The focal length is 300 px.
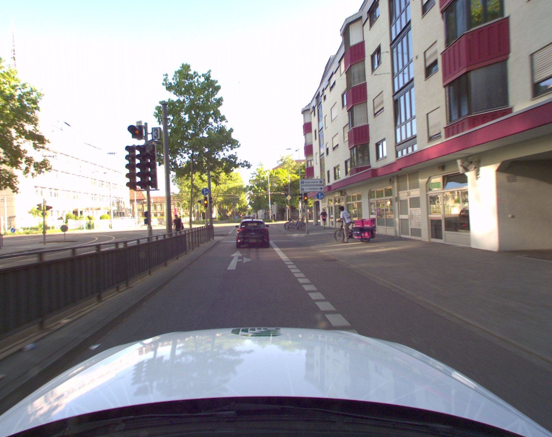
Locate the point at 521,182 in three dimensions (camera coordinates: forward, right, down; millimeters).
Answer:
(10610, 8015, -1164)

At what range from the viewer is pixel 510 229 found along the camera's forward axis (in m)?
10.6

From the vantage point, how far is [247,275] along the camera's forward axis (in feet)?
26.5

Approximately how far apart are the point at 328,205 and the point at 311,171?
7.52 meters

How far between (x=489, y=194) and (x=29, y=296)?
500 inches

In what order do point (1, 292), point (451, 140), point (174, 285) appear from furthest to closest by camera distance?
point (451, 140) → point (174, 285) → point (1, 292)

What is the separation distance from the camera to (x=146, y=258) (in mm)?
7271

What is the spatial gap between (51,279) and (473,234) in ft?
42.1

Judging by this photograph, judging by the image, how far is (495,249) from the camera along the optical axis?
10738 mm

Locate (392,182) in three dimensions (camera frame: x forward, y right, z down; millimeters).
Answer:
(17404, 6417, -2013)

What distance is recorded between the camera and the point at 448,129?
11488 mm

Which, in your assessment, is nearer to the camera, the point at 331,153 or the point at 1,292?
the point at 1,292

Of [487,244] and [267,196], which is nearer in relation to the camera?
[487,244]

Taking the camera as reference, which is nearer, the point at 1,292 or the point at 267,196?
the point at 1,292

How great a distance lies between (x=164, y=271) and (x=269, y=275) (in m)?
2.84

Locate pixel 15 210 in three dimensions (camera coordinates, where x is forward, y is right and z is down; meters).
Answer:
(56.63, -52.88, -1.55)

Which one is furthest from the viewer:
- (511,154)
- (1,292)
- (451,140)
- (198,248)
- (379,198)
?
(379,198)

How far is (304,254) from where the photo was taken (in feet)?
40.4

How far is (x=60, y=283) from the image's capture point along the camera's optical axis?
13.0ft

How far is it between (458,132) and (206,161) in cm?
1279

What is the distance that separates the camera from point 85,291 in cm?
448

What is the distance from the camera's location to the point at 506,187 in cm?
1055

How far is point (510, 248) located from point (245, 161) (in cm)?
1208
